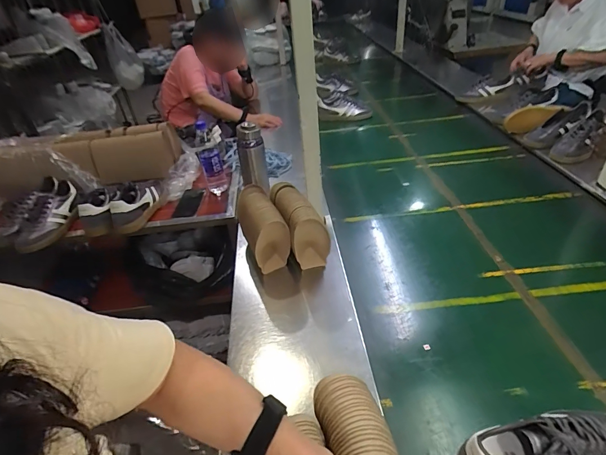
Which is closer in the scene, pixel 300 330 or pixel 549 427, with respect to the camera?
pixel 549 427

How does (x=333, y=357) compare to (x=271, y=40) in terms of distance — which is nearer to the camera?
(x=333, y=357)

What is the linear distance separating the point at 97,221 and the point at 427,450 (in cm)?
95.9

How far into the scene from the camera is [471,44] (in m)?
2.466

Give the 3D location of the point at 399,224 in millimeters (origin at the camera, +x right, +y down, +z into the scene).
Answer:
(278, -9, 1047)

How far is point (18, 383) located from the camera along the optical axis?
14.1cm

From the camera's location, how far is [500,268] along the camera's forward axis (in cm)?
87.6

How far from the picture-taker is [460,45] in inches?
97.27

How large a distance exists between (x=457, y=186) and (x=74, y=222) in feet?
4.161

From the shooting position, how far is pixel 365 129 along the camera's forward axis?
1.673 meters

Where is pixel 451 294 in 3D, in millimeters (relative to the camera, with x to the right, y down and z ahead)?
(338, 151, 825)

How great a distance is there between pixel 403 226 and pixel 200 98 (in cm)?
107.0

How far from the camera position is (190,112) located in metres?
1.675

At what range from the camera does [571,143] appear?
3.898 feet

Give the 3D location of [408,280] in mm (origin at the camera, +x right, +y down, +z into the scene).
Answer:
(254, 127, 875)

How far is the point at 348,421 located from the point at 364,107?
1.454 metres

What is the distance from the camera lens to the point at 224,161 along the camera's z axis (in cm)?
132.4

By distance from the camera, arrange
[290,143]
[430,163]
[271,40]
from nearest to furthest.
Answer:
[430,163] → [290,143] → [271,40]

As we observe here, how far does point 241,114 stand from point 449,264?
3.788ft

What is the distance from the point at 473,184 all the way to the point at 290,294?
86.6 cm

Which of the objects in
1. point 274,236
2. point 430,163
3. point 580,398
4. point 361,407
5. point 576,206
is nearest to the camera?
point 361,407

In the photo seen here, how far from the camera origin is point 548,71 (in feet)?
5.887

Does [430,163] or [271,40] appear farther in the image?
[271,40]
